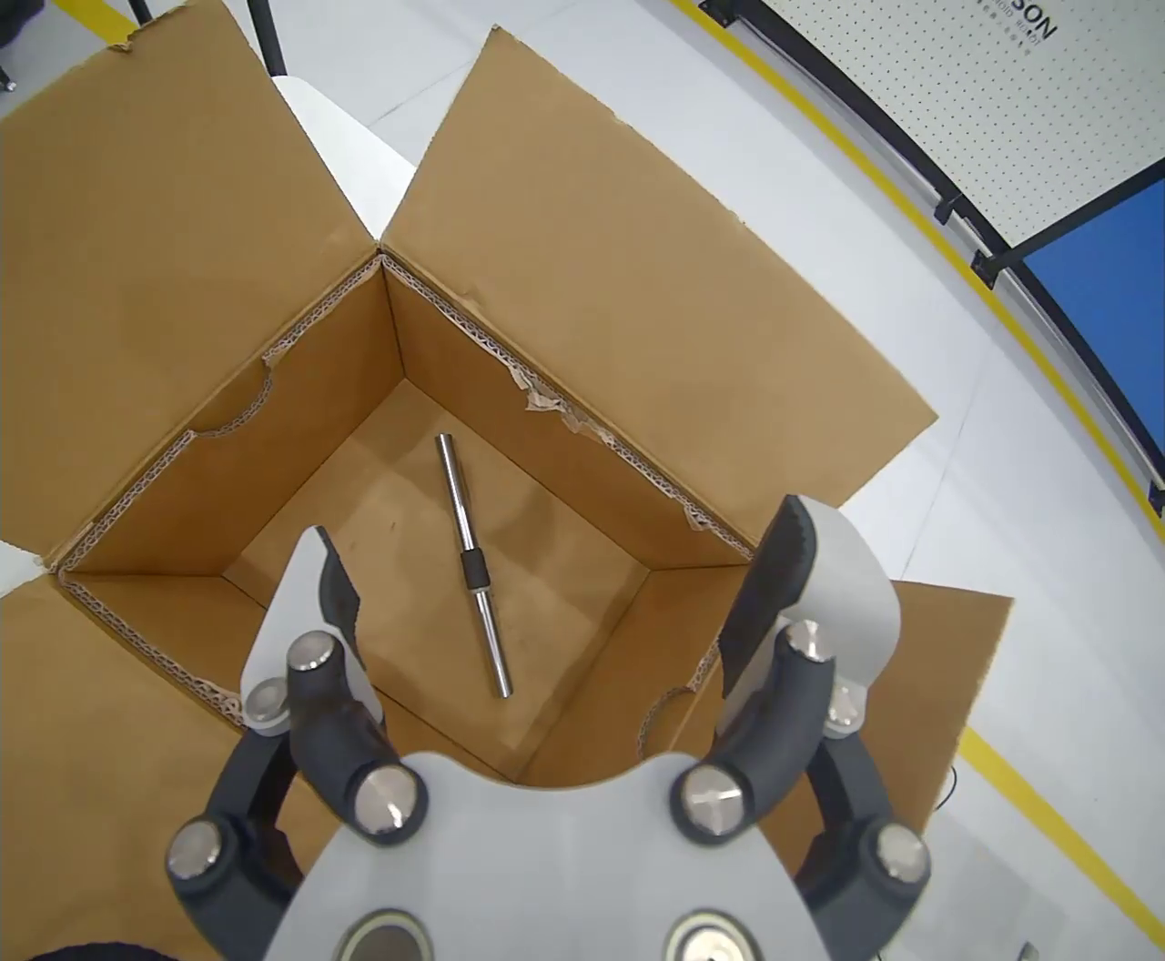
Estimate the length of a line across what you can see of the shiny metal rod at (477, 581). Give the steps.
Real size ≈ 21.8 cm
Edge pixels: (441, 434), (506, 697)
Size in pixels = √((506 − 441)² + (697 − 434)²) = 271 px
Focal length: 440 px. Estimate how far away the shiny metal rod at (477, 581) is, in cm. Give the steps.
Distance from the camera = focal length × real size ÷ size in pixels = 440 × 21.8 ÷ 271 = 35.4 cm
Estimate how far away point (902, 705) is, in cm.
16.6
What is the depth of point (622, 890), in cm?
5.2
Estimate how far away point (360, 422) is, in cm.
36.2
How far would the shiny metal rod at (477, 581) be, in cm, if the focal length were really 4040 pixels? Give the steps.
Distance from the camera = focal length × real size ÷ size in pixels = 4040 × 21.8 ÷ 271 = 325.0 cm
